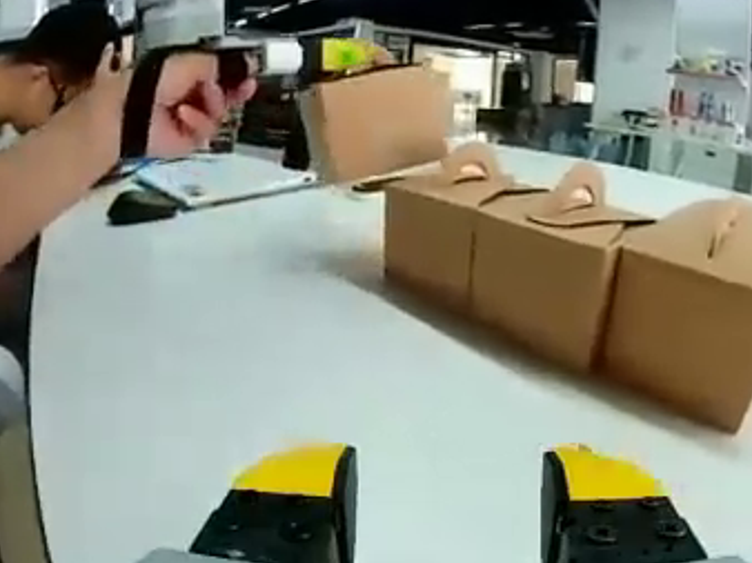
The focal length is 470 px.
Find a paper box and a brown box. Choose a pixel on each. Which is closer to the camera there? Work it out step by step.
Paper box: at (374, 123), depth ~ 36.3 cm
Brown box: at (704, 274), depth ~ 21.1 cm
Compare the depths: 21.1 < 36.3
Answer: brown box
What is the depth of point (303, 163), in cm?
73.6
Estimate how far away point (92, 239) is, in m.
0.432
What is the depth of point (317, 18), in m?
5.149
